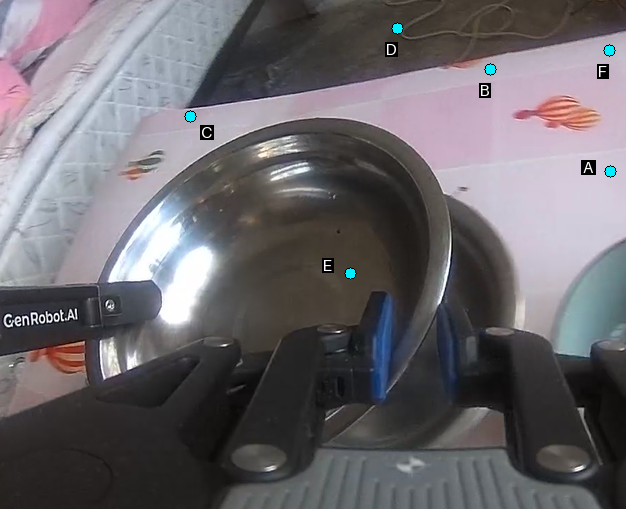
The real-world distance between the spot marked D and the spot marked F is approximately 119.2 centimetres.
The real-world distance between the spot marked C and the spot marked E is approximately 41.0 centimetres.
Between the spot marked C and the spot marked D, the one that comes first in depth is the spot marked C.
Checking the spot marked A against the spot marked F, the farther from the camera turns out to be the spot marked F.
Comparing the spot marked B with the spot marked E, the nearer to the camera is the spot marked E.
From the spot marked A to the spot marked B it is 15.8 centimetres.
